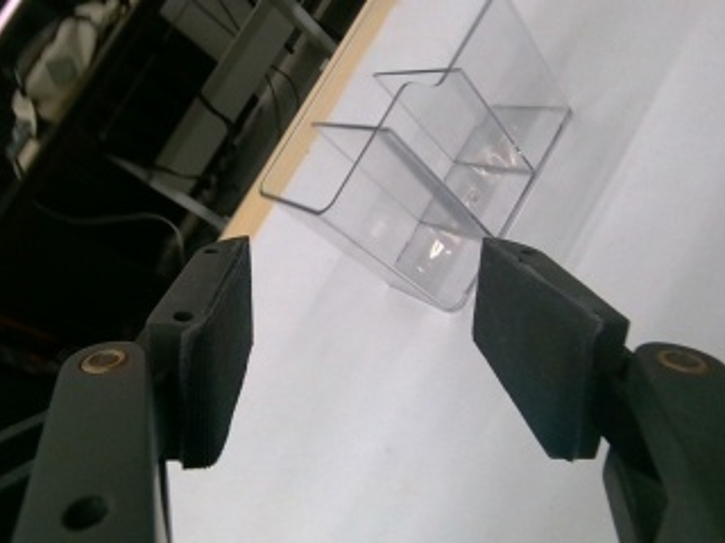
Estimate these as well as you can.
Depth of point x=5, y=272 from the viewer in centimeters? 136.2
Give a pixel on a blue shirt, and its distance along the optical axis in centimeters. Not visible.
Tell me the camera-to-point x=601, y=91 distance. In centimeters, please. 25.8
